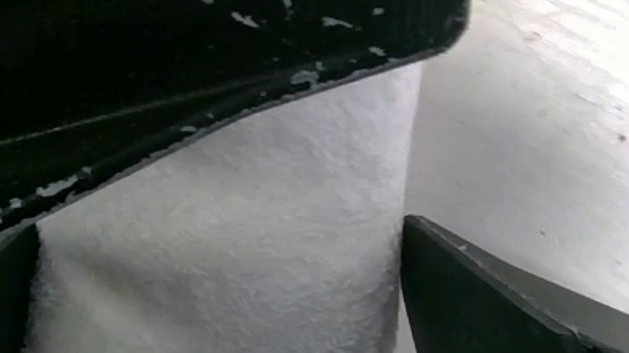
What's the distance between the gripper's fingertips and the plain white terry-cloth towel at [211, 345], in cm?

3.2

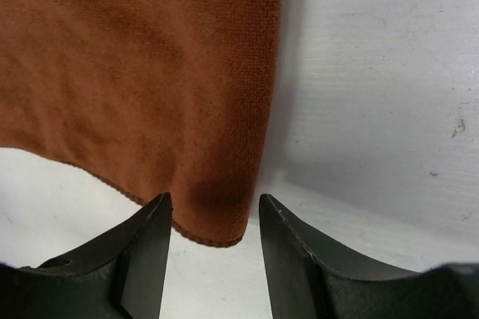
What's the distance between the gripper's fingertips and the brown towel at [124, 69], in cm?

7.8

